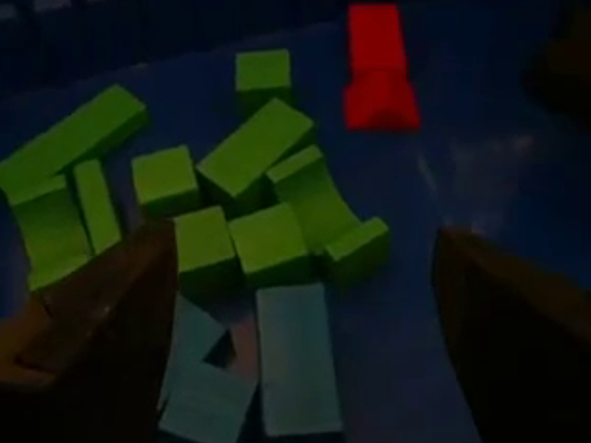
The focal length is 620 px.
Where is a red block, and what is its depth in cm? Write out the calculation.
Position in the image: (376, 31)
Edge pixels: (349, 41), (401, 39)
Span in the image = √((401 - 349)² + (41 - 39)²) = 52 px
True span ≈ 3.1 cm
Depth = focal length · true span / span in the image = 620 · 3.1 / 52 = 37.0 cm
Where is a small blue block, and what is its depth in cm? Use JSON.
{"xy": [199, 334], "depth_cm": 26.2}
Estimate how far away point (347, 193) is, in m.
0.328
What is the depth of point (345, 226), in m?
0.292
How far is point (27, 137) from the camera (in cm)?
38.1
